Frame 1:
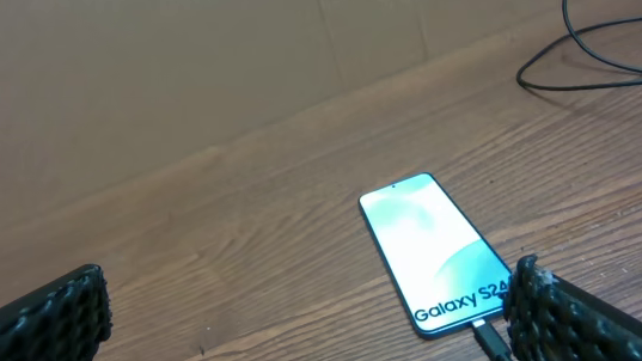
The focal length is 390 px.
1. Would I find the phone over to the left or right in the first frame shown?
right
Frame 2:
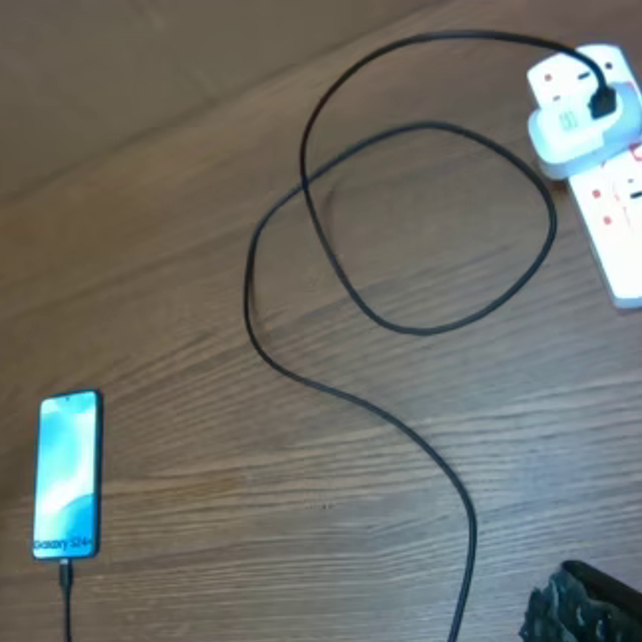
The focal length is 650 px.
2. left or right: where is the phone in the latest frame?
left
